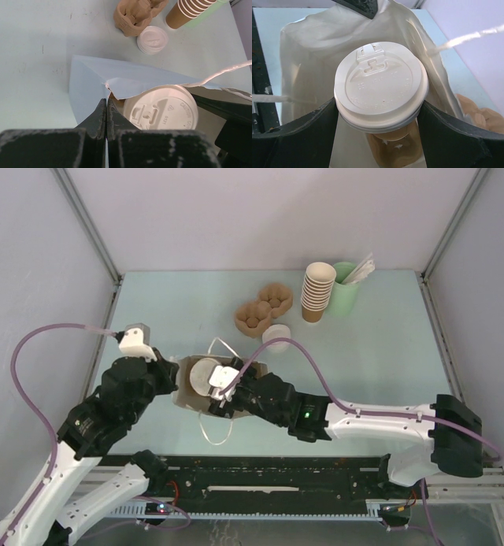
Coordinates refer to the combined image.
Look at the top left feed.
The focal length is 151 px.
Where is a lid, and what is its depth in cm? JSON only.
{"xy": [160, 112], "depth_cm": 16.9}
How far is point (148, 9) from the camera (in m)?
0.467
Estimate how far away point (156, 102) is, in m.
0.166
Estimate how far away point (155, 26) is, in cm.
50.4
